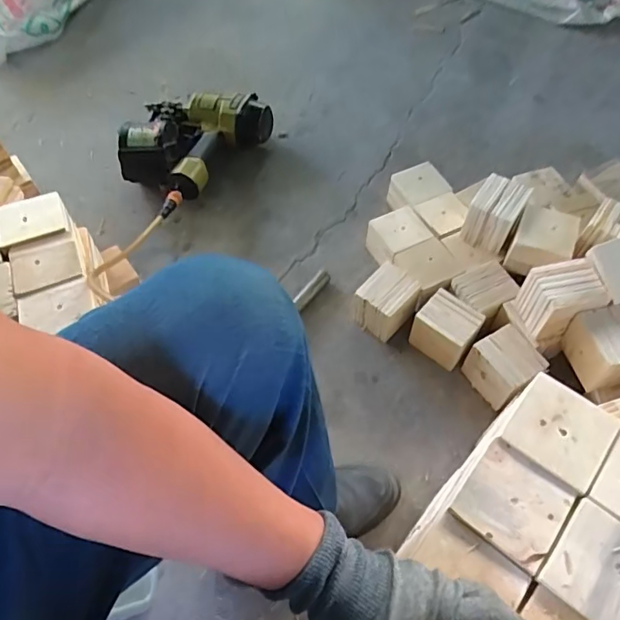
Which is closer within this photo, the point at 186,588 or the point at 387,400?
the point at 186,588

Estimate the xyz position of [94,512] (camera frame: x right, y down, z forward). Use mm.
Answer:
(-125, 117, 296)

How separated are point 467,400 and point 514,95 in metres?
0.874

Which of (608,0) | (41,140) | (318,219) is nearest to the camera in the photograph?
(318,219)

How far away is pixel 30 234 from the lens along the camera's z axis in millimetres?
705

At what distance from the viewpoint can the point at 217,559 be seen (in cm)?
33.6

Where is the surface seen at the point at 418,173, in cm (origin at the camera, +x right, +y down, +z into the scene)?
(22.0, -27.6, 103.4)

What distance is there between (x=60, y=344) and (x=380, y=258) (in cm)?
72.9

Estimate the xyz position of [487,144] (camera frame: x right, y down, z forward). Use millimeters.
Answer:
(431, -399, 1239)

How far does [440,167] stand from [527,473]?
79.0 cm

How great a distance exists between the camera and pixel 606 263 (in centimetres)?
75.8

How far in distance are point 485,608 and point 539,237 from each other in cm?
65.5

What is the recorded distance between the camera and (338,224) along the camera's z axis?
108.4cm

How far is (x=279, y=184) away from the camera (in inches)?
44.28

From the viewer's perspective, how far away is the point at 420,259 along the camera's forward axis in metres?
0.927

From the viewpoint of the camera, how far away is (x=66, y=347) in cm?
30.1

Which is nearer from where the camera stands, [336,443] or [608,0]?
[336,443]

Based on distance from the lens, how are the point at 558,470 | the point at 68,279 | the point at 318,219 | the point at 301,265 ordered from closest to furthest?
the point at 558,470
the point at 68,279
the point at 301,265
the point at 318,219

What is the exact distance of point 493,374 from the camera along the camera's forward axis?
792 millimetres

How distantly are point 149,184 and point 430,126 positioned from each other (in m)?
0.692

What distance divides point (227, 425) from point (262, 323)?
8.1cm

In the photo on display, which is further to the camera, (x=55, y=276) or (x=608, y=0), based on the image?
(x=608, y=0)

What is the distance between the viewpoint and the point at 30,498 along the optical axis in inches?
10.98
